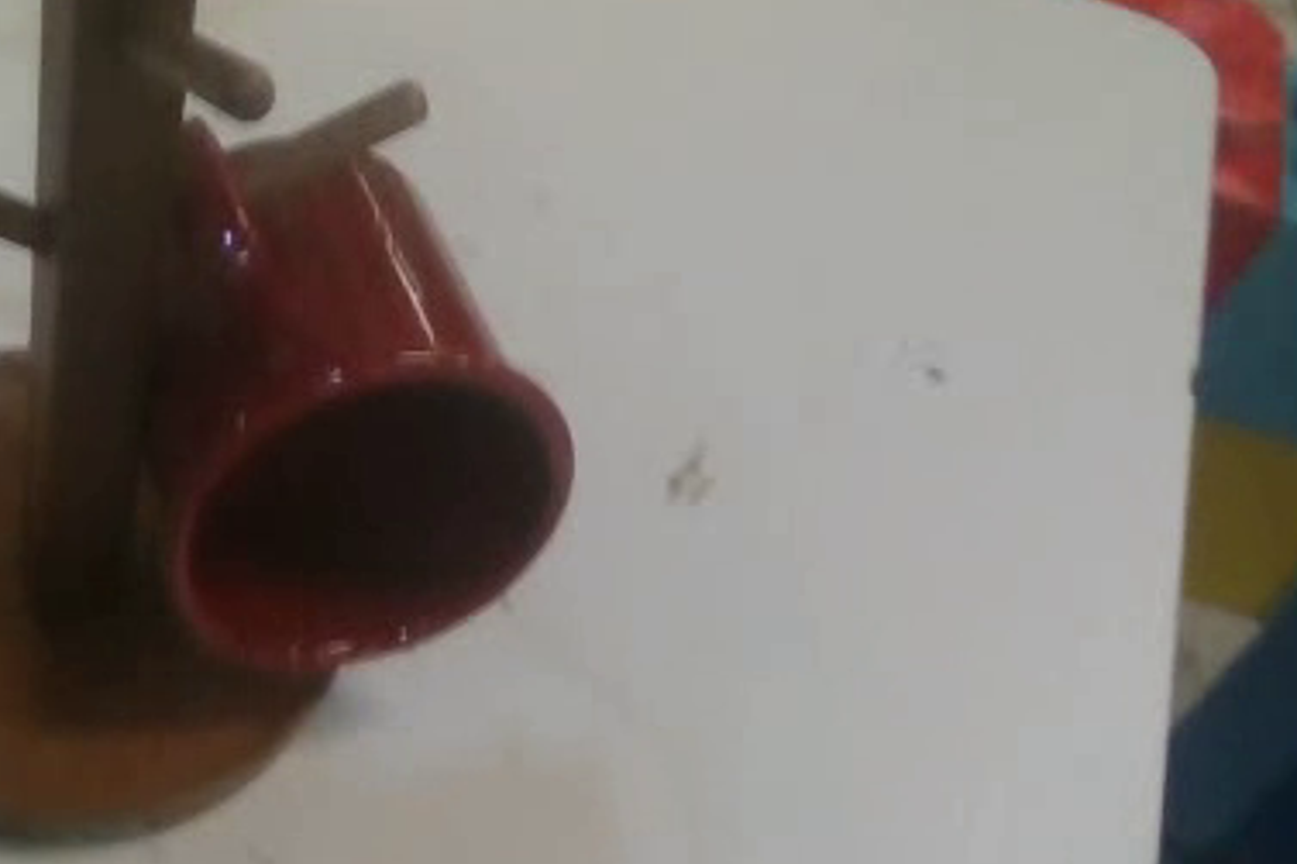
How far is the red mug from where the picture was taken? Round it. Reply in plain English.
Answer:
The red mug lies at roughly 0.52m from the camera.
how wide would u say the red mug is
Round it. Reply in plain English.
Answer:
To fit around the red mug, the fingers should spread 0.09m.
